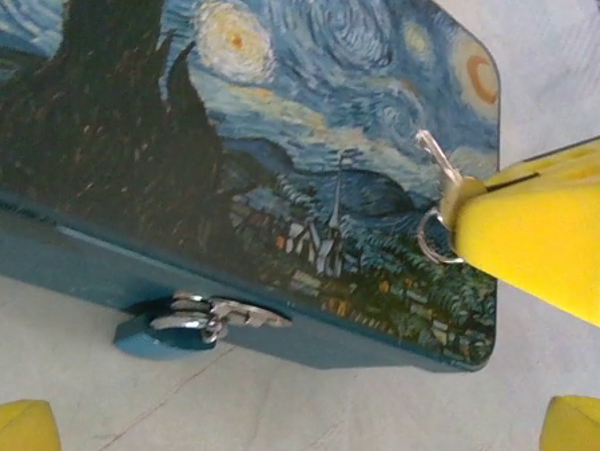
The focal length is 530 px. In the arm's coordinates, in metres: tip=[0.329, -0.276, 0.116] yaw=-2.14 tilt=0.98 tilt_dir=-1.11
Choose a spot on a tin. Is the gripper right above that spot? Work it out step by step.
Tin: pixel (275, 79)
Going straight down, the gripper lands at: (112, 421)
Error right in the picture ≈ 0.005 m
Error up in the picture ≈ 0.084 m
Picture right, in the arm's axes = (cos(yaw), sin(yaw)) = (cos(-2.14), sin(-2.14)) = (-0.539, -0.842)
Picture up, in the arm's axes = (-sin(yaw), cos(yaw)) = (0.842, -0.539)
Move = error right · picture right + error up · picture up = 0.005 · (-0.539, -0.842) + 0.084 · (0.842, -0.539) = (0.068, -0.049) m
Goal = tip + move = (0.329, -0.276) + (0.068, -0.049) = (0.397, -0.325) m
Distance to move = √(0.068² + (-0.049)²) = 0.084 m
Lined up (within 0.02 m)? 0.084 ≥ 0.02, so no
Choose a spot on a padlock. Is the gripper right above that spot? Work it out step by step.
Padlock: pixel (193, 320)
Going straight down, the gripper lands at: (112, 421)
Error right in the picture ≈ 0.004 m
Error up in the picture ≈ 0.026 m
Picture right, in the arm's axes = (cos(yaw), sin(yaw)) = (cos(-2.14), sin(-2.14)) = (-0.539, -0.842)
Picture up, in the arm's axes = (-sin(yaw), cos(yaw)) = (0.842, -0.539)
Move = error right · picture right + error up · picture up = 0.004 · (-0.539, -0.842) + 0.026 · (0.842, -0.539) = (0.020, -0.017) m
Goal = tip + move = (0.329, -0.276) + (0.020, -0.017) = (0.349, -0.293) m
Distance to move = √(0.020² + (-0.017)²) = 0.026 m
Lined up (within 0.02 m)? 0.026 ≥ 0.02, so no
